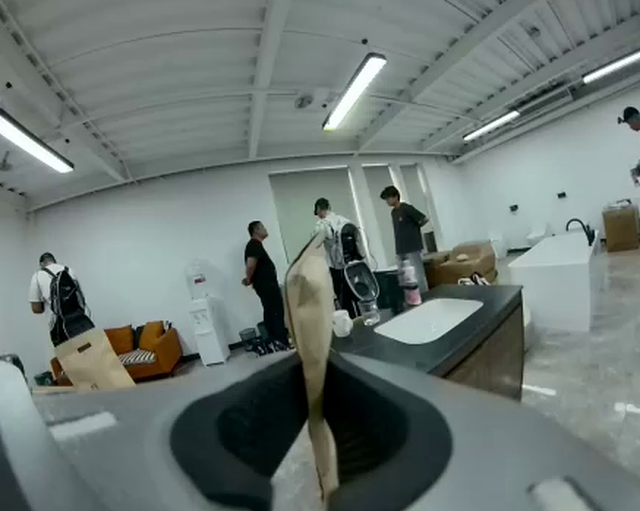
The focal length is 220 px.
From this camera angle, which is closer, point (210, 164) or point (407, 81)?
point (407, 81)

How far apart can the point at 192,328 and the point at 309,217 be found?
2507 mm

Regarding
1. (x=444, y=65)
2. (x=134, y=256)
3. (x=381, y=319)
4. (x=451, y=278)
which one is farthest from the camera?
(x=451, y=278)

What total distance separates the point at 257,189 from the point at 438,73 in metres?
2.943

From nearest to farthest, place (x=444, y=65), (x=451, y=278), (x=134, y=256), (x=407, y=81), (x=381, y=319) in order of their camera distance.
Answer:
(x=381, y=319)
(x=444, y=65)
(x=407, y=81)
(x=134, y=256)
(x=451, y=278)

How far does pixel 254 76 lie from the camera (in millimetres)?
1744

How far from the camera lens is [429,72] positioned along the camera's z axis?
6.484 ft

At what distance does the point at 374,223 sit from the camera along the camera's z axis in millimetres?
4030

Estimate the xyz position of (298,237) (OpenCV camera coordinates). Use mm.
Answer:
(-358, -285, 3563)

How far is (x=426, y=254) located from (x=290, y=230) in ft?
10.062

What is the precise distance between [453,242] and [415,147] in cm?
235.5

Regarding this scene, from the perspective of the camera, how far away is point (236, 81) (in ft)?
5.688

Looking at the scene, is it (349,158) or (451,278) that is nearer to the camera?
(451,278)

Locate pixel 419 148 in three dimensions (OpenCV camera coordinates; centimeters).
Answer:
(221.3, -235.1, 432.8)

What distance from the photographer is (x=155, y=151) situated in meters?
2.401

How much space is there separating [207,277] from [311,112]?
8.860 ft

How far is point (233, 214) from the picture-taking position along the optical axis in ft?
10.349

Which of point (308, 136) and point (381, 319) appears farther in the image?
point (308, 136)

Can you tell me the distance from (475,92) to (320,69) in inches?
102.52

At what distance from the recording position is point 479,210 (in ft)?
15.239

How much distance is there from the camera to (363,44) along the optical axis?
1.566 meters

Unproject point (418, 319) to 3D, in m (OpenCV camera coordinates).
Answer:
(0.407, 0.271, 0.861)

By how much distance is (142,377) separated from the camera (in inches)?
79.63
